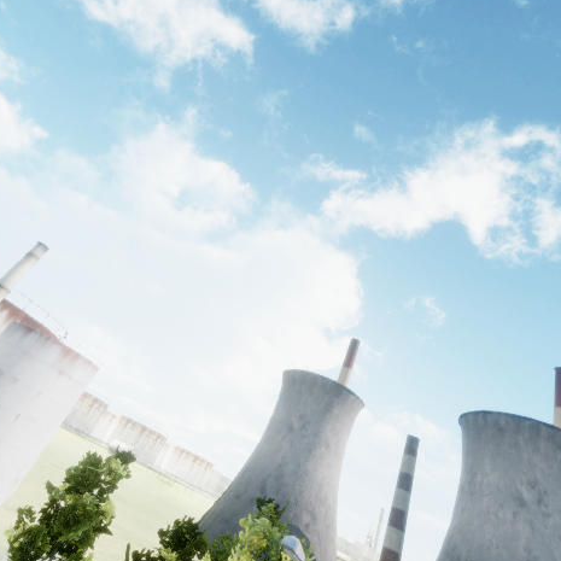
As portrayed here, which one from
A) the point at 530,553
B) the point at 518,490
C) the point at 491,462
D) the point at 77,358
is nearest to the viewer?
the point at 77,358

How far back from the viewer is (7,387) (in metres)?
47.5

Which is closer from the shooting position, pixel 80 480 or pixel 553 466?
pixel 80 480

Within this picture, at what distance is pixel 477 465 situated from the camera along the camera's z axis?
8088cm

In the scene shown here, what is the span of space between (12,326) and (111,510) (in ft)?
125

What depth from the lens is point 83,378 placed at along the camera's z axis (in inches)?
2122

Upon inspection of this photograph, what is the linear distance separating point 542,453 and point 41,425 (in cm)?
8370

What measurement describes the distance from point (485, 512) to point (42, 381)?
252 feet

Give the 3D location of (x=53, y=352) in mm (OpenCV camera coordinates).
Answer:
(-28260, 8533, 50375)

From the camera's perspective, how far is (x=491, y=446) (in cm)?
7994

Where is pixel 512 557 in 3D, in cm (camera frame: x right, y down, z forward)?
(3838, 4499, 6814)

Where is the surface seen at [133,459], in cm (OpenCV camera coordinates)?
(-899, 1069, 2536)

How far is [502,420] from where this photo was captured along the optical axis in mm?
80248

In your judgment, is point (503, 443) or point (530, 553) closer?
point (530, 553)

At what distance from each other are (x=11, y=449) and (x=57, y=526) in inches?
1274

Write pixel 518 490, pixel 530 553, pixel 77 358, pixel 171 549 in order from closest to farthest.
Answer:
1. pixel 171 549
2. pixel 77 358
3. pixel 530 553
4. pixel 518 490

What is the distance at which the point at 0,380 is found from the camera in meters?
47.6

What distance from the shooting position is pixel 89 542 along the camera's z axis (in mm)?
22999

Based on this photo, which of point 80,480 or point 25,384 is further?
point 25,384

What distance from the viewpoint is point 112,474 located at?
2428 centimetres

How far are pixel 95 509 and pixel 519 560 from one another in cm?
7389

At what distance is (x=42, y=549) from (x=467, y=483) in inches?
3214

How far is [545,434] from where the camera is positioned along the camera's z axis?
7633cm
